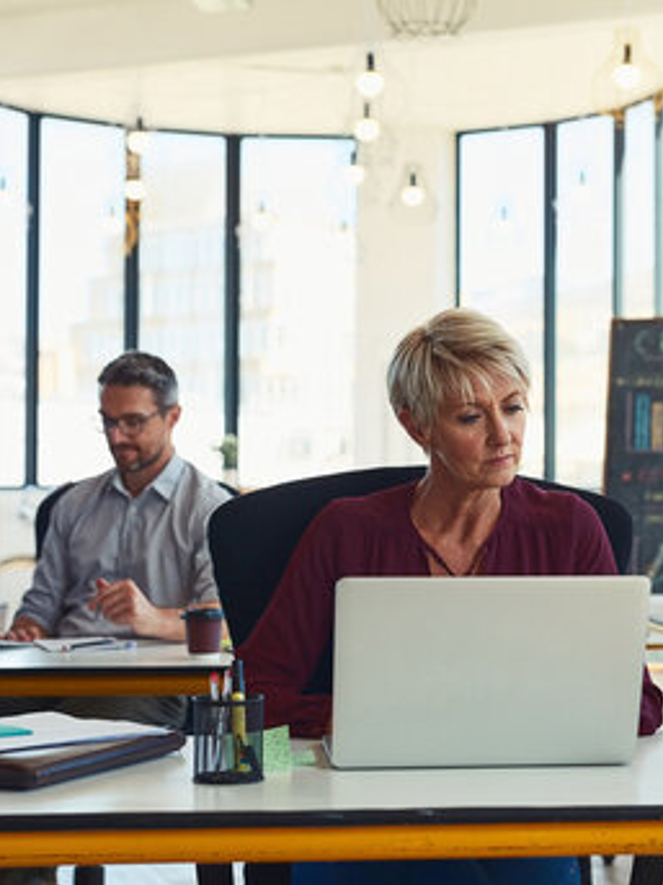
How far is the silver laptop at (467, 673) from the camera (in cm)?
149.9
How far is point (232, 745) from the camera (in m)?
1.52
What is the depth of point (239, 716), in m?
1.52
